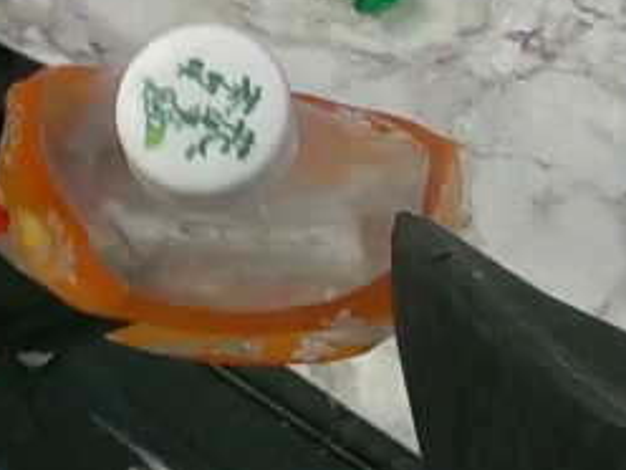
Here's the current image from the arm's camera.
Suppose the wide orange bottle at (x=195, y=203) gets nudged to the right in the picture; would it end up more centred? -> yes
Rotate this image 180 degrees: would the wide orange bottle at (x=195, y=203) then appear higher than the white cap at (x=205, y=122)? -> yes
